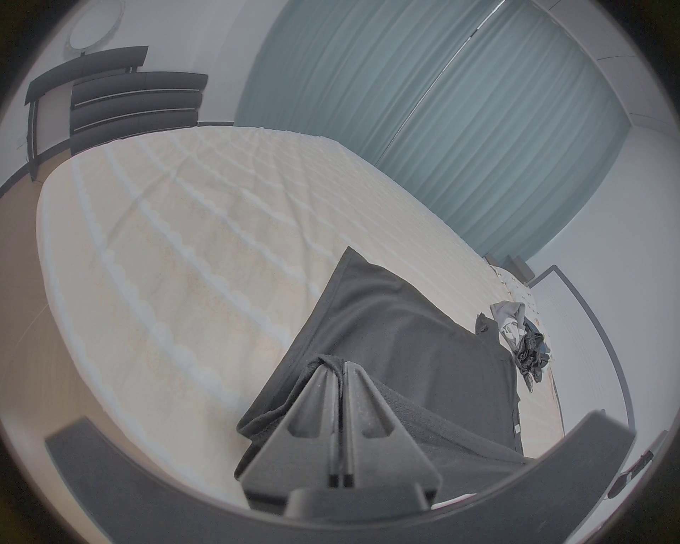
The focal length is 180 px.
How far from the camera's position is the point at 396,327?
254 mm

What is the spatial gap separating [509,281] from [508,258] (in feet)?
2.087

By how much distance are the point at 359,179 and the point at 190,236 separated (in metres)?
0.674

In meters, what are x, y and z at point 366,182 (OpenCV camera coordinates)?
(0.116, -0.378, 0.725)

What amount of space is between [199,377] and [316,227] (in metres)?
0.275

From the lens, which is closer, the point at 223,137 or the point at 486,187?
the point at 223,137

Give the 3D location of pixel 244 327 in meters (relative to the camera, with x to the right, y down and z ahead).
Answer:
(-0.091, 0.053, 0.160)

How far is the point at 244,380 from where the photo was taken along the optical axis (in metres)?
0.131

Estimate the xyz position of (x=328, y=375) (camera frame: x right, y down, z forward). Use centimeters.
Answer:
(-0.5, 4.7, 7.7)

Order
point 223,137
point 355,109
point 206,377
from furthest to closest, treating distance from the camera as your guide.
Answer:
point 355,109
point 223,137
point 206,377

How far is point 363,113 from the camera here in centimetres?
124.8

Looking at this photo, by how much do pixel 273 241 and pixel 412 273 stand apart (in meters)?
0.300

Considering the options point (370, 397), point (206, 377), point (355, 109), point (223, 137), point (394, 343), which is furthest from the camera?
point (355, 109)

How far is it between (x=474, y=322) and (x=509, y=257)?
5.556 ft

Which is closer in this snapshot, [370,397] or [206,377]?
[370,397]

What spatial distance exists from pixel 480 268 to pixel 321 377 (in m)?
1.176

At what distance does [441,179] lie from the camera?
131.4 centimetres

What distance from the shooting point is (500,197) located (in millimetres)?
1186

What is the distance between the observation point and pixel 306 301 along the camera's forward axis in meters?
0.216

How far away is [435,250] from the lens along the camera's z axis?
0.594 meters

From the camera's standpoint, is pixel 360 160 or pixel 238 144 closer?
pixel 238 144

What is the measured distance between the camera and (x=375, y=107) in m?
1.191

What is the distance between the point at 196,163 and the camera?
0.865 feet
